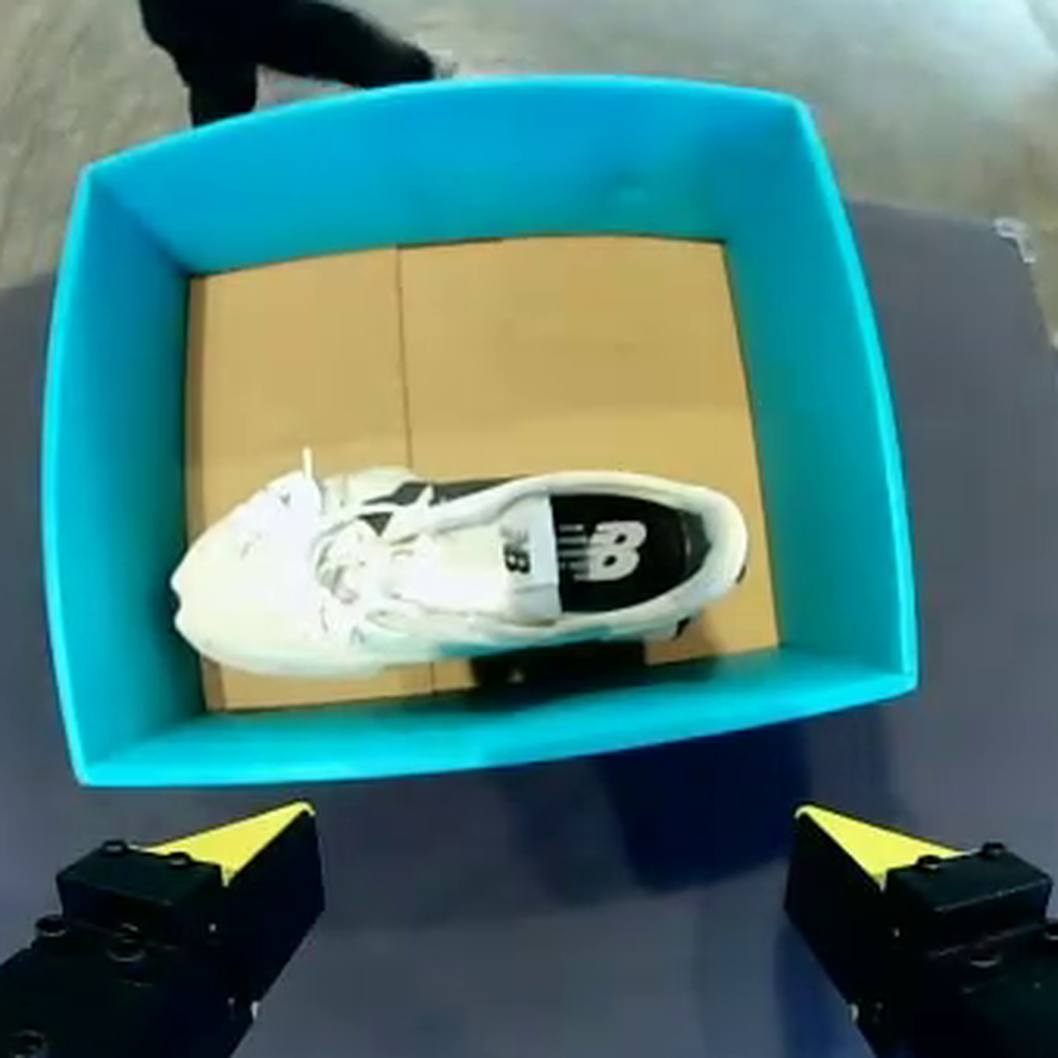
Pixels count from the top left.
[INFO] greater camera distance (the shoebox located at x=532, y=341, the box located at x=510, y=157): the shoebox
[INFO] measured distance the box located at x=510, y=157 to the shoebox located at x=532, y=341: 0.115 metres
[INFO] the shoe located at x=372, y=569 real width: 0.076 metres
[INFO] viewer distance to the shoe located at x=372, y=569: 0.284 metres
